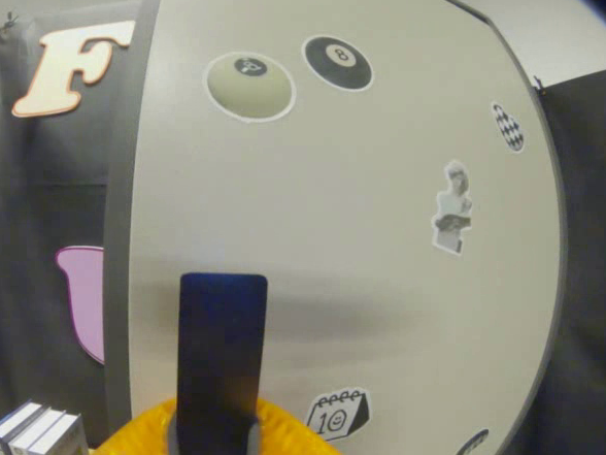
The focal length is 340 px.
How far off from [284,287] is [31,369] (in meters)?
0.549

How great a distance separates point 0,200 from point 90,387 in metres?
0.400

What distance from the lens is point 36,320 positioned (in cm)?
39.7

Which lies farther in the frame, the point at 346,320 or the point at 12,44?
the point at 12,44

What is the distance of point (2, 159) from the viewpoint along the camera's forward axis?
39.1cm

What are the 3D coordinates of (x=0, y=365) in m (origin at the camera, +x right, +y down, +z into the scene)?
(-0.500, 0.262, 0.351)

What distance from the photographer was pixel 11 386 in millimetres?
353

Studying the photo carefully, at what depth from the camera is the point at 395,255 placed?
16.6cm

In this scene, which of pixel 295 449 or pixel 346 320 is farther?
pixel 346 320

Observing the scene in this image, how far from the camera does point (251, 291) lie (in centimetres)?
10.3

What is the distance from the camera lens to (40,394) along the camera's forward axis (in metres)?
0.375

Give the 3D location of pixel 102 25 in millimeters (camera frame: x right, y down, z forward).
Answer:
(-315, -442, 425)

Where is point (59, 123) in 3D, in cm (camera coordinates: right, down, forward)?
(-37.7, -21.4, 42.3)

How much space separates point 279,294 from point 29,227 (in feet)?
1.634

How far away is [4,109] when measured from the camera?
0.394m

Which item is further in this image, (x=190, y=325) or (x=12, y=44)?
(x=12, y=44)

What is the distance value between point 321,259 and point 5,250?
0.534 m

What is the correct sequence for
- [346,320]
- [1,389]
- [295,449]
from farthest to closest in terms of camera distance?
[1,389]
[346,320]
[295,449]

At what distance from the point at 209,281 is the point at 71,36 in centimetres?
64.3

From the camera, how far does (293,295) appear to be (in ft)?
0.467

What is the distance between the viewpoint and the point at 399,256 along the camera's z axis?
6.59 inches

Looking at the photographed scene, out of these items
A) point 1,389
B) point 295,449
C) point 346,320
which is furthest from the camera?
point 1,389

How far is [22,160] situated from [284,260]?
1.762ft
